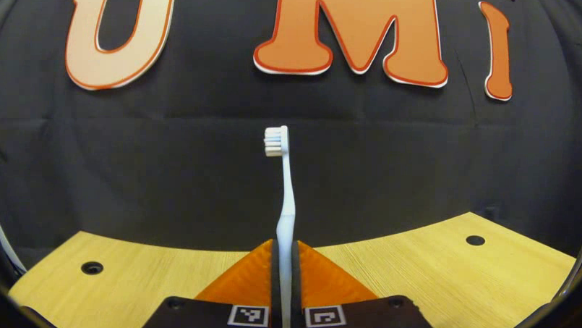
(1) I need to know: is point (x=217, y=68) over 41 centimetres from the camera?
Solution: No.
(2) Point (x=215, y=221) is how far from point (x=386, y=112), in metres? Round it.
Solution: 0.41 metres.
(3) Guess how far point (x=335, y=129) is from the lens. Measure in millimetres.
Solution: 385 millimetres.
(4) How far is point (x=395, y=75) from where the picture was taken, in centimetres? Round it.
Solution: 35 centimetres.
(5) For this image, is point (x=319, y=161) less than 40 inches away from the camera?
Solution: Yes.
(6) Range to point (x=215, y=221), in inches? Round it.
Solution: 17 inches.
